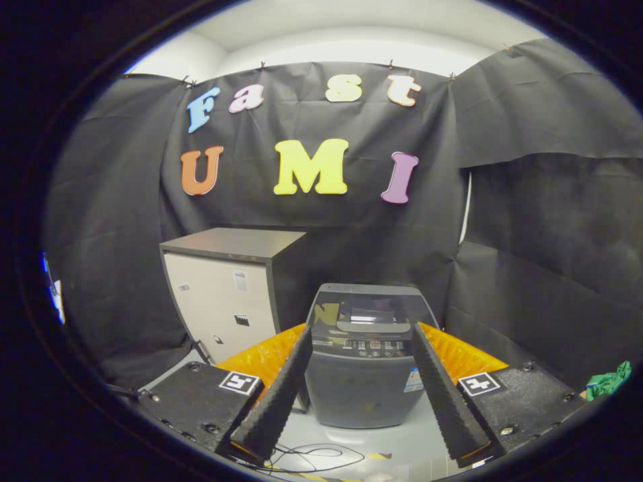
The distance from the camera to the grey cabinet at pixel (226, 294) is 44.3 cm.
The camera is separated from the spot at pixel (534, 262) by 44.1 cm.
Of the spot at pixel (297, 175) and the spot at pixel (534, 250), the shallower in depth is the spot at pixel (534, 250).
Of the spot at pixel (493, 327) and the spot at pixel (295, 142), the one with the larger depth is the spot at pixel (295, 142).
